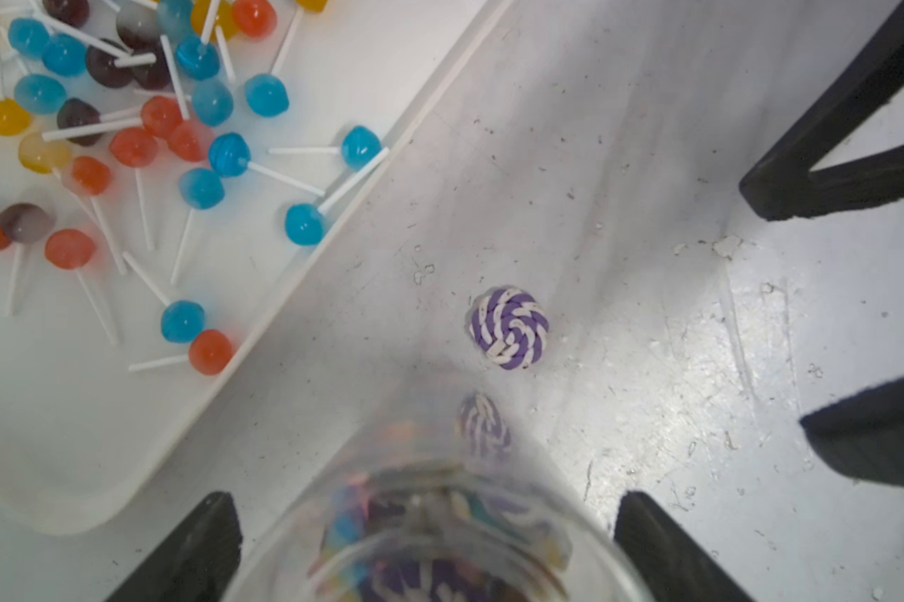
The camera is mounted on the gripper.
how far sideways is the white tray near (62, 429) from the tool tip
Answer in cm.
13.0 to the left
Estimate the distance from the camera to the white tray. Answer in cm.
17.3
